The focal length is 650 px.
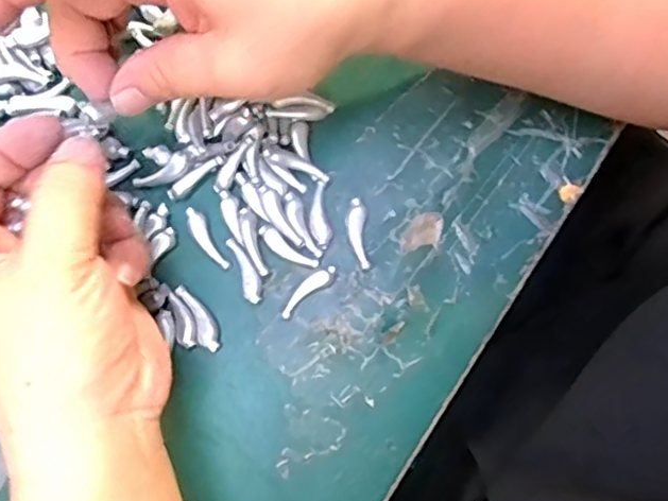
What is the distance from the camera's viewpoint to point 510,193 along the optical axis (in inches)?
11.25

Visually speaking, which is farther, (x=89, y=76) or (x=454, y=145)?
(x=454, y=145)

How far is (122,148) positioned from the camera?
290mm

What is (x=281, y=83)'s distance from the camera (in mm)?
224

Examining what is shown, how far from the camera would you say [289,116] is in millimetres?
285

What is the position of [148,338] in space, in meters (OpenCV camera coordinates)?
(-0.067, 0.031, 0.236)

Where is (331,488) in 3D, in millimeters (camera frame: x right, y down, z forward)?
(-1, 98, 268)

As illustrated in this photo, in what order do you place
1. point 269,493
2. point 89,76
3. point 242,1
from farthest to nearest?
point 269,493 → point 89,76 → point 242,1

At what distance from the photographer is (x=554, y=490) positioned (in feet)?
0.682

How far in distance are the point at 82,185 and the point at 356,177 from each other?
0.385 feet

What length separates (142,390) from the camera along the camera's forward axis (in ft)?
0.728

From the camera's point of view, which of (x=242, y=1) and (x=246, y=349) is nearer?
(x=242, y=1)

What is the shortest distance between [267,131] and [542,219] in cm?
12.8

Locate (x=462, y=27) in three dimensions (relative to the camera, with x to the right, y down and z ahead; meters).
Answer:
(0.046, -0.080, 0.228)

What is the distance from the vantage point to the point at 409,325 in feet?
0.908

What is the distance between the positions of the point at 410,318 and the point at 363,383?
0.111 feet

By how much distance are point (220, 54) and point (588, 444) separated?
17.8cm

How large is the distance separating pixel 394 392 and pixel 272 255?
7.9cm

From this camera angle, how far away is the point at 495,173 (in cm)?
28.7

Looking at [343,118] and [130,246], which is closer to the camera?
[130,246]

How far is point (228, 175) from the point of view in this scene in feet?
0.930

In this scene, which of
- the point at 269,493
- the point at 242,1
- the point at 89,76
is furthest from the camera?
the point at 269,493

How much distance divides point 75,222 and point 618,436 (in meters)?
0.188
